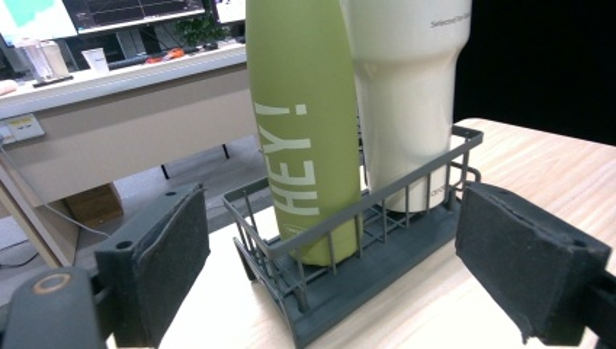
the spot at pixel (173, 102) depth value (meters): 1.39
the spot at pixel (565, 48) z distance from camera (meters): 0.79
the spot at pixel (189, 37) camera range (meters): 3.38
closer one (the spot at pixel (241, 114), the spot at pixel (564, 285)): spot at pixel (564, 285)
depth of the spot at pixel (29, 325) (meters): 0.05
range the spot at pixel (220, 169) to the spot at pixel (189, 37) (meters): 2.06
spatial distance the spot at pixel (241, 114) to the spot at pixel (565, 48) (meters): 1.25
